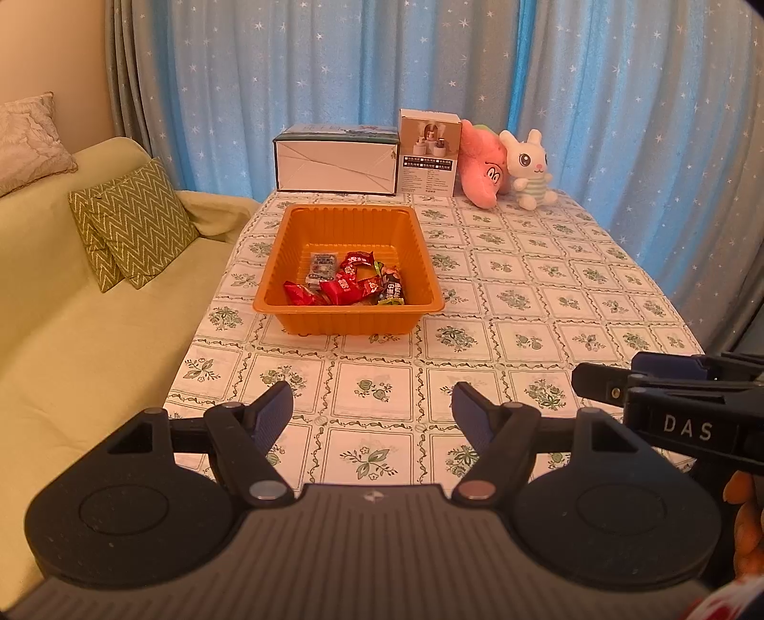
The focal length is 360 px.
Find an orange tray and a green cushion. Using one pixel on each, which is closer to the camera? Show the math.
Orange tray: pixel (386, 231), depth ≈ 59.9 cm
Green cushion: pixel (139, 216), depth ≈ 101.5 cm
Depths: 59.9 < 101.5
Closer to the camera: orange tray
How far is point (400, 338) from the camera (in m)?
0.442
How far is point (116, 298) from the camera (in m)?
0.965
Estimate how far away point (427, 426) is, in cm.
34.5
